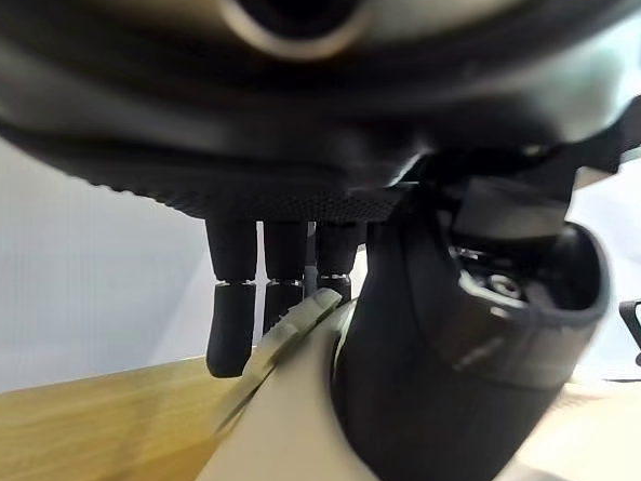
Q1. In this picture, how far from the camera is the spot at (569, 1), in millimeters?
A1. 40

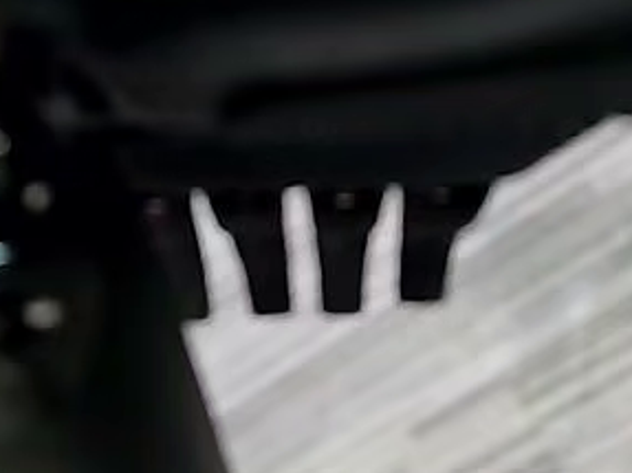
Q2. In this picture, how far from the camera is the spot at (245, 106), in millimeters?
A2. 57

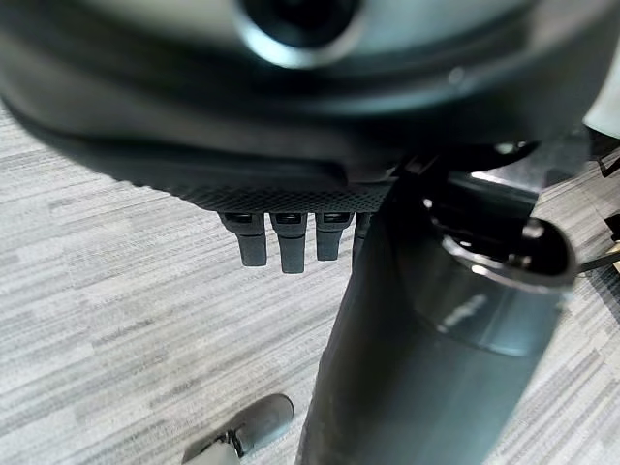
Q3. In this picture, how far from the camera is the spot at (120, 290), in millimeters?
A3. 550

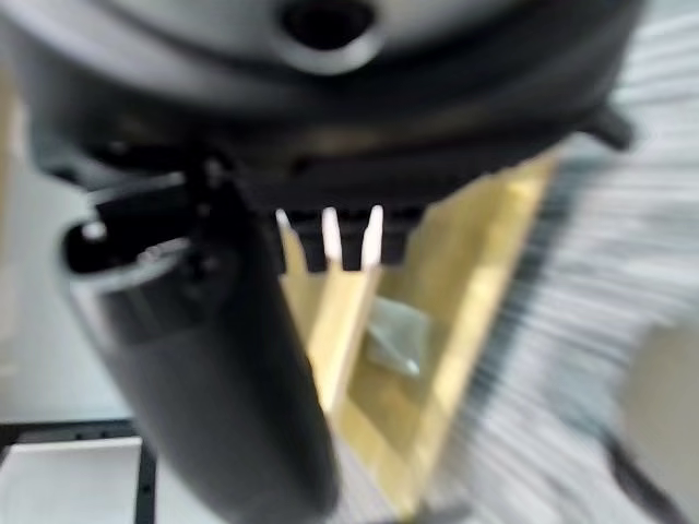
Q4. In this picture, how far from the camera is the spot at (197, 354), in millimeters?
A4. 63

